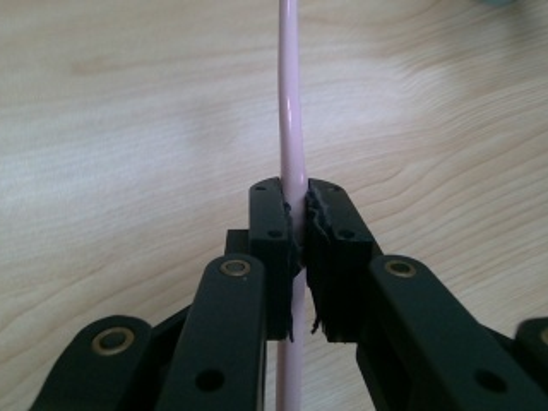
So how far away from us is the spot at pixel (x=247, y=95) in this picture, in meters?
It's roughly 0.189 meters from the lens.
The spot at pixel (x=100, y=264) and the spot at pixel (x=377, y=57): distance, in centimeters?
Just about 18.1 centimeters.
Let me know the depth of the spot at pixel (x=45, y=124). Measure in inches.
About 6.5 inches.
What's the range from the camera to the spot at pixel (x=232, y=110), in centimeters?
Roughly 18.7 centimeters from the viewpoint.
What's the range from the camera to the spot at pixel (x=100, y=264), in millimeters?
Depth: 165 millimeters.
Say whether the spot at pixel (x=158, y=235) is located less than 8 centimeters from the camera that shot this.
No
